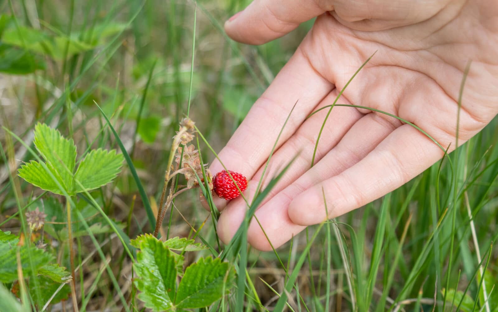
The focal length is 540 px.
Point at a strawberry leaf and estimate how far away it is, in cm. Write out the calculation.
Location: (57, 153)
Edge pixels: (40, 123), (72, 193)
Size in the image = sqrt((72 - 40)^2 + (193 - 123)^2) = 77 px
True size ≈ 3.5 cm
Distance from the camera = focal length * true size / size in the image = 540 * 3.5 / 77 = 24.5 cm
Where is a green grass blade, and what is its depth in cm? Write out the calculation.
Location: (133, 173)
Edge pixels: (96, 103), (155, 227)
Size in the image = sqrt((155 - 96)^2 + (227 - 103)^2) = 137 px
True size ≈ 6.6 cm
Distance from the camera = focal length * true size / size in the image = 540 * 6.6 / 137 = 26.0 cm
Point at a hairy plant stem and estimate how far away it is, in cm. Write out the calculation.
Location: (166, 178)
Edge pixels: (155, 236), (181, 127)
Size in the image = sqrt((181 - 155)^2 + (236 - 127)^2) = 112 px
True size ≈ 4.6 cm
Distance from the camera = focal length * true size / size in the image = 540 * 4.6 / 112 = 22.2 cm
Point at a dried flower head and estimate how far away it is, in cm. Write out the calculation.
Location: (192, 166)
Edge pixels: (180, 147), (210, 188)
Size in the image = sqrt((210 - 180)^2 + (188 - 147)^2) = 51 px
True size ≈ 2.3 cm
Distance from the camera = focal length * true size / size in the image = 540 * 2.3 / 51 = 24.4 cm
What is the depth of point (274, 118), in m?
0.323
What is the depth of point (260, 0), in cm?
32.8
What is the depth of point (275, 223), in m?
0.268
